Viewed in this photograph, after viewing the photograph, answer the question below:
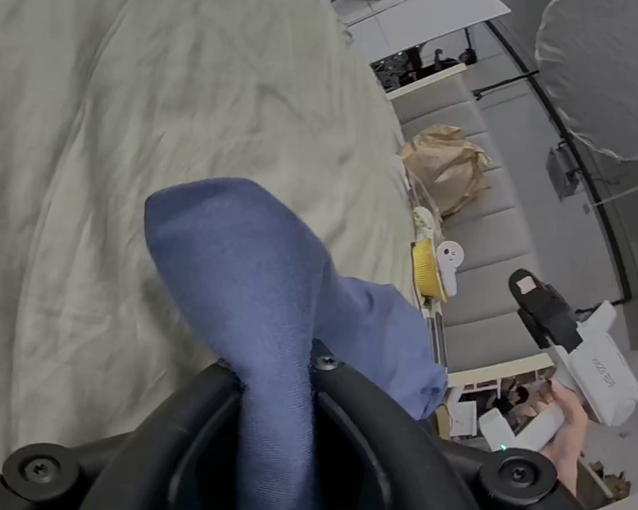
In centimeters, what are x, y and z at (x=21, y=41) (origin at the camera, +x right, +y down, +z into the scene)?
(-11.6, -7.9, 6.8)

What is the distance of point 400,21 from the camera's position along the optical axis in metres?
2.605

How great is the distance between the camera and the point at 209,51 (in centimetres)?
18.7

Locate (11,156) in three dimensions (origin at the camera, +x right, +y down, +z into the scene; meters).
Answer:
(-0.102, -0.028, 0.069)

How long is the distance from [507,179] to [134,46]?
1161mm

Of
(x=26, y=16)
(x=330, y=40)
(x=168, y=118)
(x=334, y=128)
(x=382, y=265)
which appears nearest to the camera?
(x=26, y=16)

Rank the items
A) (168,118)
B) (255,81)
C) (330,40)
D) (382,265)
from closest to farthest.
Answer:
(168,118) → (255,81) → (382,265) → (330,40)

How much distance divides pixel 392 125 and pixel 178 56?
3.313 feet

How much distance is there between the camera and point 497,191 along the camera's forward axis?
3.256 feet

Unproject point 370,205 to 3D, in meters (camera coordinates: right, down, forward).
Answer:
(0.083, -0.076, 0.500)

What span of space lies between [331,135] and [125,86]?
31.3 cm

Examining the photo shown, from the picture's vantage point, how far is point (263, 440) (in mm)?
78

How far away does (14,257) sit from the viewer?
0.230ft

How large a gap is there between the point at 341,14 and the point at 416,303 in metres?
3.965

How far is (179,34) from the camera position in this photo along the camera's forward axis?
0.160 metres

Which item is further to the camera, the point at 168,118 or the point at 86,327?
the point at 168,118

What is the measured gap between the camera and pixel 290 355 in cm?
9.1

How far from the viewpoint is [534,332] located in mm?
331

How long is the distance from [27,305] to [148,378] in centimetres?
5.4

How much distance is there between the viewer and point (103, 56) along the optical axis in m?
0.107

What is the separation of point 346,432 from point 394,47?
3.175 meters

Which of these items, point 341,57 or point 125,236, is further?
point 341,57
